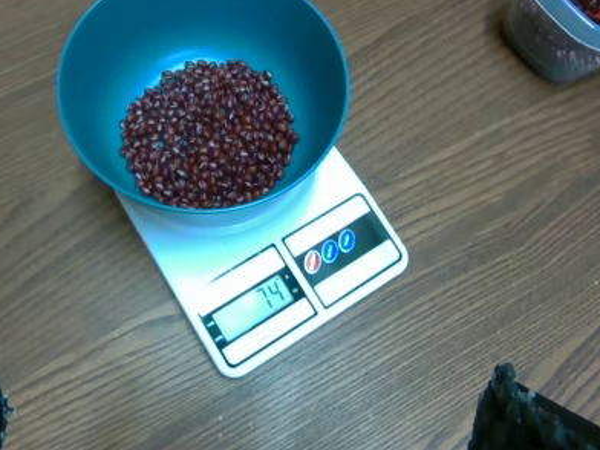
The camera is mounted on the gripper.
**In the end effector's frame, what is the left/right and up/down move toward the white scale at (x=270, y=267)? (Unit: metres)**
right by 0.016 m; down by 0.100 m

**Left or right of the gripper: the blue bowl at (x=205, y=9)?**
left

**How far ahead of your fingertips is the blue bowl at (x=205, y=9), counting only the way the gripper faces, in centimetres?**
approximately 29.1 cm

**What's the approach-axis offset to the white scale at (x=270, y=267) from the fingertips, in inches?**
approximately 8.5 in

